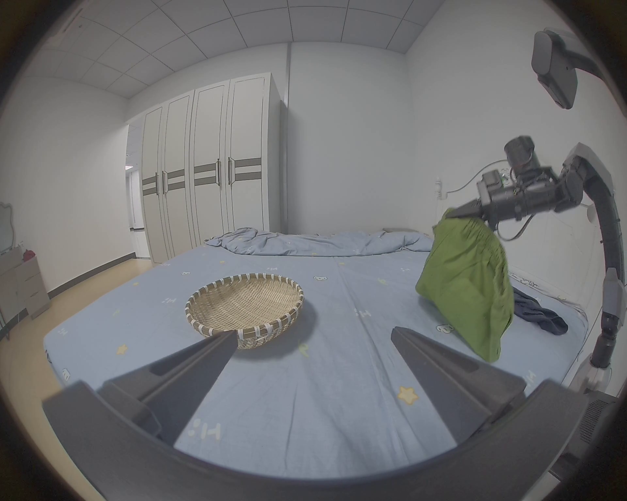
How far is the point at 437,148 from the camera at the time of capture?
4.033 ft

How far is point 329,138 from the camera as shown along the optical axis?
1.65 meters

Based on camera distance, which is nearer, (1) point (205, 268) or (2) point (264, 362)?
(2) point (264, 362)

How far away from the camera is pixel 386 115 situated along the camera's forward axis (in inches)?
60.30

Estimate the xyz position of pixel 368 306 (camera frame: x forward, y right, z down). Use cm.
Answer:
(46.7, 15.9, 16.3)

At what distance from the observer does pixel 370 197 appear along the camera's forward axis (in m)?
1.82

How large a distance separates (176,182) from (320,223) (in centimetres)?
158.7

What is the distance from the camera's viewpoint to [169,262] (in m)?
0.77

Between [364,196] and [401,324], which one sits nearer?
[401,324]

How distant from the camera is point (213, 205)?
54.00 inches

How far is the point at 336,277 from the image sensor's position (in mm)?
659

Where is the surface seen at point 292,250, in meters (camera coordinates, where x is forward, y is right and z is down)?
(0.933, -0.117, -0.002)

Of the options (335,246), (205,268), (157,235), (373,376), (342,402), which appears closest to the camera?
(342,402)

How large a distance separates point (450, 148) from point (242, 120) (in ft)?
5.88

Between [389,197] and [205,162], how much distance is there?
194.6 centimetres

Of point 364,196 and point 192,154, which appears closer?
point 192,154

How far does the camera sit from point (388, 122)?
61.39 inches

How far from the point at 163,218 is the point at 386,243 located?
209.1cm

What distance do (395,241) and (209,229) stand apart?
1.57 metres

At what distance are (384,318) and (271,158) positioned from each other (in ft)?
4.94

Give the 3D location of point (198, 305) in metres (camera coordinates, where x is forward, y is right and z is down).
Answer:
(0.362, -0.289, 0.138)

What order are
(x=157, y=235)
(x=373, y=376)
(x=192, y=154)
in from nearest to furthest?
(x=373, y=376) < (x=192, y=154) < (x=157, y=235)

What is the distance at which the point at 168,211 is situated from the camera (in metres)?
1.38
